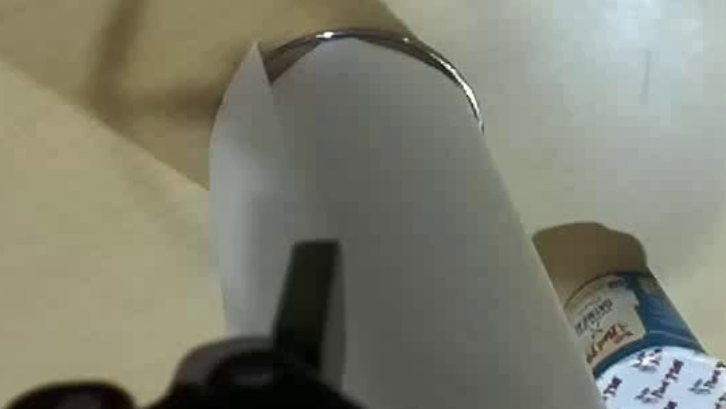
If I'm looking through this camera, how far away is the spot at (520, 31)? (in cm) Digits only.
52.0
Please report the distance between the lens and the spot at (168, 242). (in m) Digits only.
0.567
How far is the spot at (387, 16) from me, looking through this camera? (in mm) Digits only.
502
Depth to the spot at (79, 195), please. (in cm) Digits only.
53.8
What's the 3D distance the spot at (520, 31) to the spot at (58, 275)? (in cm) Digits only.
29.1
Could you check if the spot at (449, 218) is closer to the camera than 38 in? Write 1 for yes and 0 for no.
1
